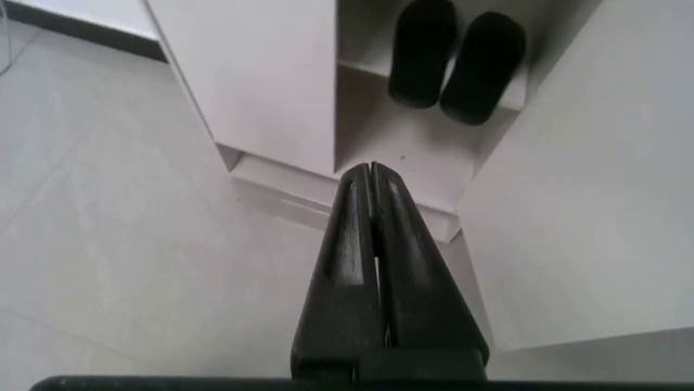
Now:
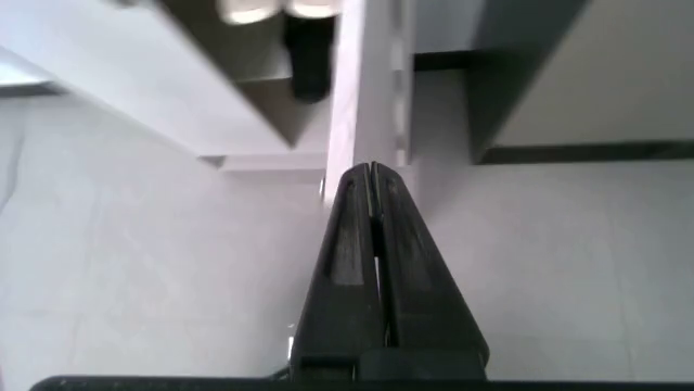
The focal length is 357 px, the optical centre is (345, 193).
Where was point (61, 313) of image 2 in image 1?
out of view
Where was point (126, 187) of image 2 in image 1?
[107, 156]
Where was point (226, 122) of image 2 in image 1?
[291, 92]
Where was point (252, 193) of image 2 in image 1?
[256, 212]
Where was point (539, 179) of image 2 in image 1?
hidden
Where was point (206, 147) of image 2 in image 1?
[239, 128]
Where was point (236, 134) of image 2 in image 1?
[289, 118]
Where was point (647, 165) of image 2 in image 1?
out of view
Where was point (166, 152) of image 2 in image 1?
[174, 135]
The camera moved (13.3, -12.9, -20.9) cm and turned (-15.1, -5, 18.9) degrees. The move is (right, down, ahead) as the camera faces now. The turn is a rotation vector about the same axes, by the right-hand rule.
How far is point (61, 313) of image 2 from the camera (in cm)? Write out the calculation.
Match in image 1: out of view, so can't triangulate
Depth ≈ 116.6 cm
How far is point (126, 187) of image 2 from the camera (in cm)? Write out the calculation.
Match in image 1: (107, 156)
Lens distortion: small
Corrected for the turn = (107, 156) rotated by (15.1, 5, -18.9) degrees = (128, 138)
Shift in y = 138 - 187 = -49 px
Pixels from centre = 138 - 193 = -55 px
Depth = (focal length × move down - pixels from centre × move ahead) / shift = (357 × (-12.9) - (-55) × (-20.9)) / (-49) = (-4605.3 - 1149.5) / (-49) = -5754.8 / (-49) = 117.4 cm
